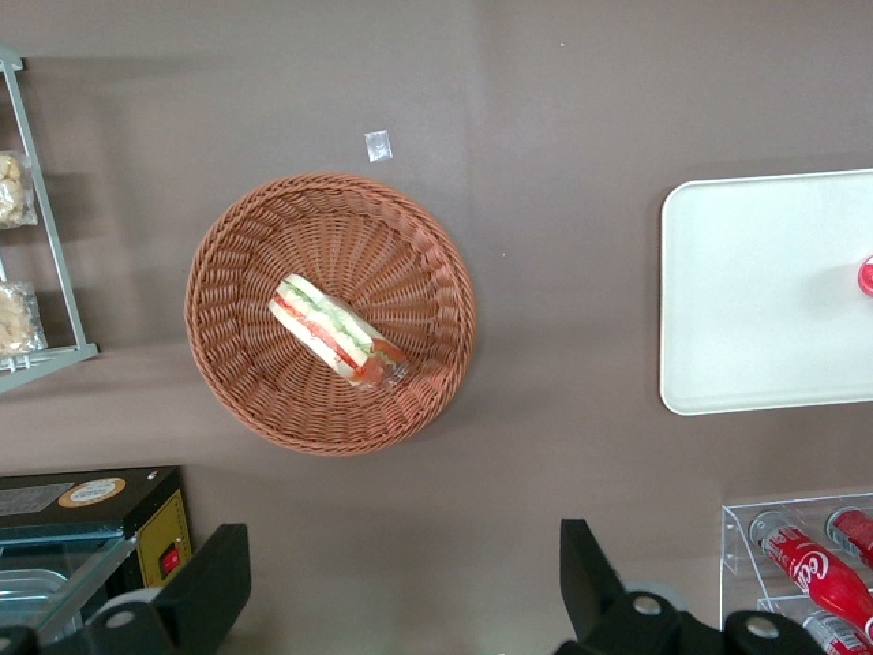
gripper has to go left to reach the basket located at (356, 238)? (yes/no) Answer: yes
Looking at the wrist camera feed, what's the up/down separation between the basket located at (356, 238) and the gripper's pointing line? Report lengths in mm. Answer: up: 88 millimeters
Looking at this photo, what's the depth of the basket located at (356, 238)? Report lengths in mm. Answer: roughly 567 millimeters
